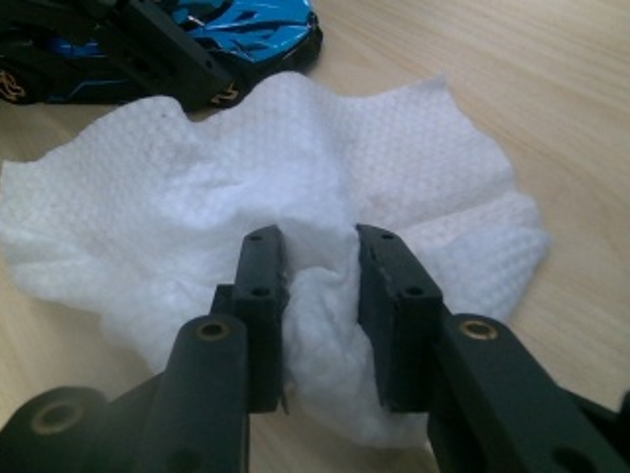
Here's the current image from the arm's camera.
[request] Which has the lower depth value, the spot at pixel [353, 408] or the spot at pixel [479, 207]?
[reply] the spot at pixel [353, 408]
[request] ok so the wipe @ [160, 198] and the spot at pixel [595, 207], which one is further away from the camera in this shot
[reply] the spot at pixel [595, 207]
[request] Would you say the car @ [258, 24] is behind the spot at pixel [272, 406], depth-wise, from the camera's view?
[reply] yes
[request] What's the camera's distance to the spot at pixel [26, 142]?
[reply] approximately 15.7 cm
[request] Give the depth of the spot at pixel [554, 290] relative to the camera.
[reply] approximately 11.2 cm
